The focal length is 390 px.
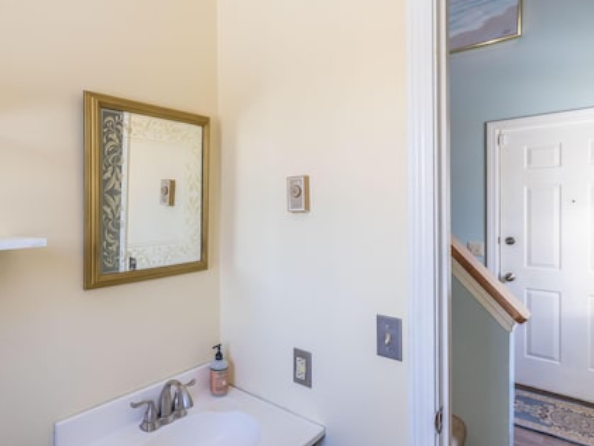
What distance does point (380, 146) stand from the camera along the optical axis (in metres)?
1.16

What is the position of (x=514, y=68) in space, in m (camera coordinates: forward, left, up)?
(3.27, -1.68, 1.22)

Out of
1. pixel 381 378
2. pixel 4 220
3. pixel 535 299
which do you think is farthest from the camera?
pixel 535 299

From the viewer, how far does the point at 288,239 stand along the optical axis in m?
1.37

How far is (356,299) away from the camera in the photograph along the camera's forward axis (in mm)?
1226

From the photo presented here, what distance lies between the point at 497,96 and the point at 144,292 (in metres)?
3.22

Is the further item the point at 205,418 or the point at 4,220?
the point at 205,418

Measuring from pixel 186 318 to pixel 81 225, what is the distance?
0.55 metres

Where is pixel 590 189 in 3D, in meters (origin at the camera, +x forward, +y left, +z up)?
(3.05, -2.07, 0.24)

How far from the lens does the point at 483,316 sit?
1.96 m

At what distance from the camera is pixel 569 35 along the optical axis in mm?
3069

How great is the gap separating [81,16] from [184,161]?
56 cm

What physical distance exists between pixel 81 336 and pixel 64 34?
0.93 meters

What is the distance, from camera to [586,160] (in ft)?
10.0

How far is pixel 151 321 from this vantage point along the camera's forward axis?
4.39 feet

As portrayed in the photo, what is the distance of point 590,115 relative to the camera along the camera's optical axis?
9.83 feet

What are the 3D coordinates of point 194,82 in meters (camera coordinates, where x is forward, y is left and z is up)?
(1.47, 0.41, 0.55)

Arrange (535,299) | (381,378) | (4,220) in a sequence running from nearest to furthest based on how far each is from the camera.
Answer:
1. (4,220)
2. (381,378)
3. (535,299)

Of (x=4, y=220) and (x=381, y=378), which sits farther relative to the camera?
(x=381, y=378)

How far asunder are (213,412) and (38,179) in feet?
3.24

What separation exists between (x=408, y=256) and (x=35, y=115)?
113 centimetres

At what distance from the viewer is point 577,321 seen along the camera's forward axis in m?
3.15
